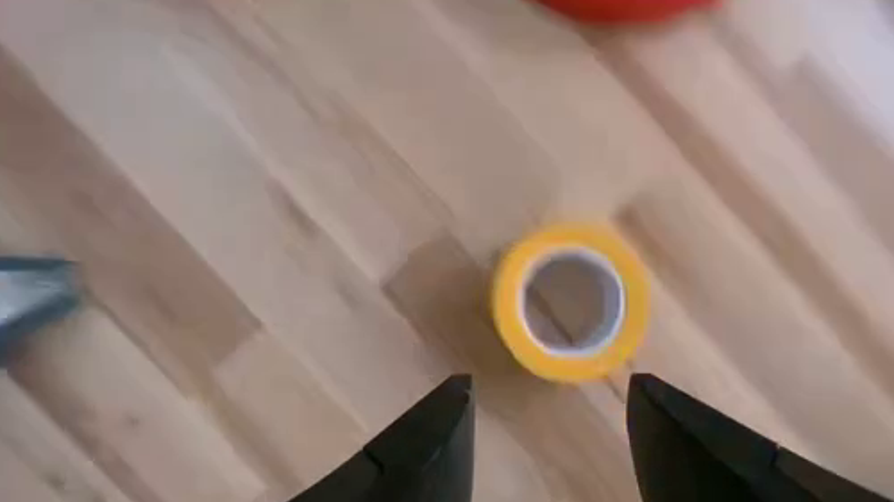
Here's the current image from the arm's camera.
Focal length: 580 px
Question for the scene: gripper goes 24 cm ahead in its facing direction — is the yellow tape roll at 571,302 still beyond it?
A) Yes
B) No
B
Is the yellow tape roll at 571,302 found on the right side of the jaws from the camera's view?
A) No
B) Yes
B
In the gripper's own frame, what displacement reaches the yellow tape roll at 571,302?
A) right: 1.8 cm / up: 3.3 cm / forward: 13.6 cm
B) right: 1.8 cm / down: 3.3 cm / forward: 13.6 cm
B
